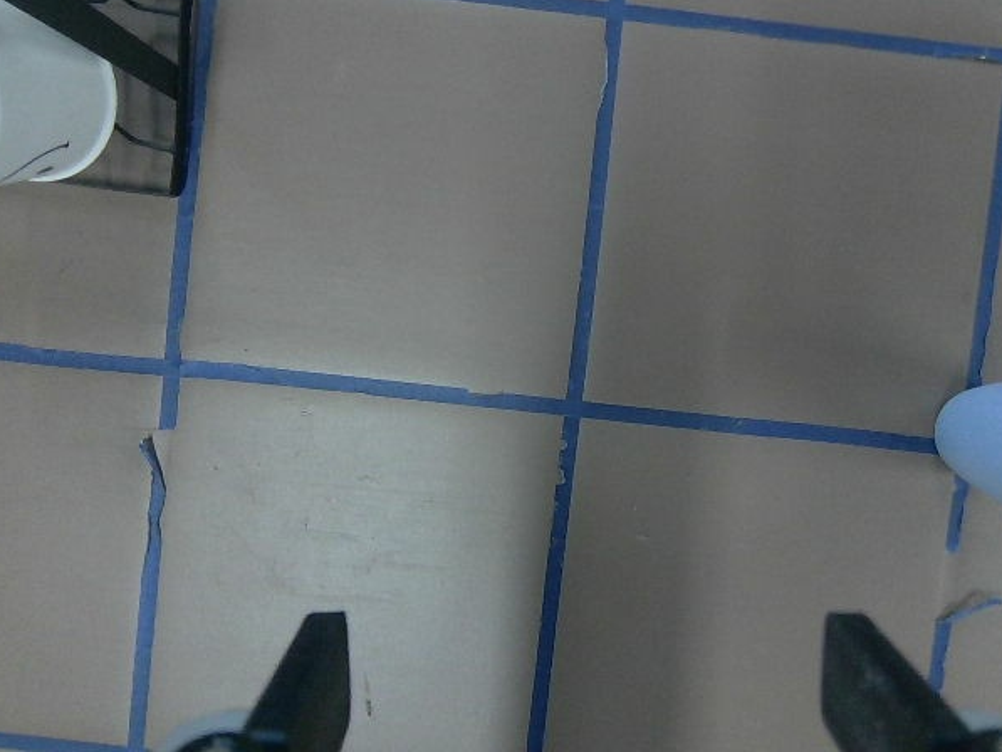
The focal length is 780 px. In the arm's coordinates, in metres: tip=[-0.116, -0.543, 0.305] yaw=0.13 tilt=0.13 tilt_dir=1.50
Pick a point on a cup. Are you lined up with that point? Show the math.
Cup: at (994, 433)
Spot straight below the gripper: (532, 457)
Gap right in the image: about 0.238 m
Gap up in the image: about 0.014 m
Image right, in the arm's axes = (cos(yaw), sin(yaw)) = (cos(0.13), sin(0.13)) = (0.992, 0.130)
Image up, in the arm's axes = (-sin(yaw), cos(yaw)) = (-0.130, 0.992)
Move = gap right * image right + gap up * image up = 0.238 * (0.992, 0.130) + 0.014 * (-0.130, 0.992) = (0.234, 0.045) m
Goal = tip + move = (-0.116, -0.543) + (0.234, 0.045) = (0.118, -0.498) m
Distance to move = sqrt(0.234^2 + 0.045^2) = 0.238 m
Lined up (within 0.02 m)? 0.238 >= 0.02, so no
